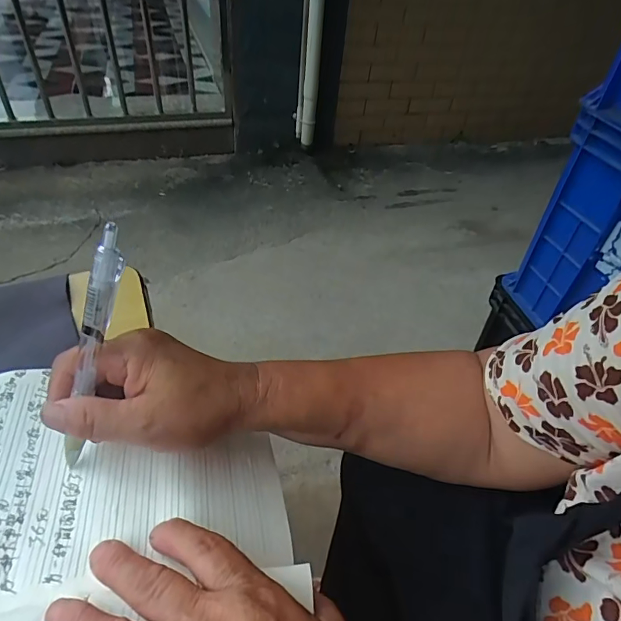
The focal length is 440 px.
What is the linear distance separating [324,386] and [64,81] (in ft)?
7.527

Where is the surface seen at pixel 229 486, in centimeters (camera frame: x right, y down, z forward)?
(-5.1, 11.2, 28.0)

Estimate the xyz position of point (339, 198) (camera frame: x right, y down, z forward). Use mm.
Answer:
(110, -419, 1652)

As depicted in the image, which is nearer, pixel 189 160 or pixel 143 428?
pixel 143 428

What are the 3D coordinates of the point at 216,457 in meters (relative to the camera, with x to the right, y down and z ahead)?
(-0.062, 0.097, 0.291)

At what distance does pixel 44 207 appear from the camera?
143.4cm

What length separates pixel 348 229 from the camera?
146.3 centimetres

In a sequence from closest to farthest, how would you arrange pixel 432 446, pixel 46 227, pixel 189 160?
pixel 432 446
pixel 46 227
pixel 189 160

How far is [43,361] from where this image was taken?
31.5 cm

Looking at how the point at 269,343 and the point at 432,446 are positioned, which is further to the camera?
the point at 269,343

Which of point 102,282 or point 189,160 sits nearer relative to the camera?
point 102,282

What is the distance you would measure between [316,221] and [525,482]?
4.111ft

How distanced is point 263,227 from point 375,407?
1.226 metres

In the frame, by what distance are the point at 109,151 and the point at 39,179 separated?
27.5cm

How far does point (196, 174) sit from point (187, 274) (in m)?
0.604

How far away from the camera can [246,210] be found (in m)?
1.497

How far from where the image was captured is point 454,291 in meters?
1.208

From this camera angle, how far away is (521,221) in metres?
1.531

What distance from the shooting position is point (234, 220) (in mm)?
1474

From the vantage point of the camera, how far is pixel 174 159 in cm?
177.1

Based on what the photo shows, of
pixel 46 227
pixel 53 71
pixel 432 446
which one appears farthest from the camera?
pixel 53 71

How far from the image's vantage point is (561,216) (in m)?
0.630

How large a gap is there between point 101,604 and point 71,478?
0.076 meters
